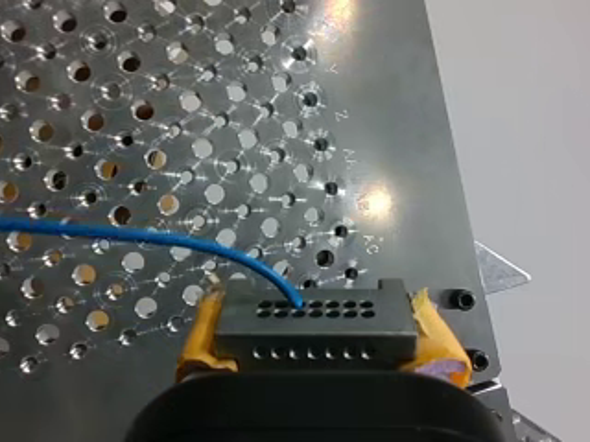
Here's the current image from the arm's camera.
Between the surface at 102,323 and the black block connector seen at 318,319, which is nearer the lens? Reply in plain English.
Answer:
Between the surface at 102,323 and the black block connector seen at 318,319, the nearer to the camera turns out to be the black block connector seen at 318,319.
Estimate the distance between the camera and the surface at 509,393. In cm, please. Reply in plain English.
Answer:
From the viewpoint of this photo, the surface at 509,393 is 29.3 centimetres away.
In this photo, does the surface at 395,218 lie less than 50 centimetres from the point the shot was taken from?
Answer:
Yes.
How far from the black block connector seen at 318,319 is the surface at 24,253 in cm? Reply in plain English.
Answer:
The actual distance between the surface at 24,253 and the black block connector seen at 318,319 is close to 16.3 centimetres.
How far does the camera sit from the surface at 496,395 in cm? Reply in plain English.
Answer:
The surface at 496,395 has a depth from the camera of 26.4 centimetres.
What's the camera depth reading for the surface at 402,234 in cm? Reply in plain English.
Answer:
The distance from the camera to the surface at 402,234 is 25.4 centimetres.
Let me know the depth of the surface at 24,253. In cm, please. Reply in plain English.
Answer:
The surface at 24,253 lies at roughly 22.6 centimetres from the camera.
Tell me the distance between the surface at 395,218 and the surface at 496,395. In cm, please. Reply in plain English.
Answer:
The segment joining the surface at 395,218 and the surface at 496,395 has a length of 10.0 centimetres.
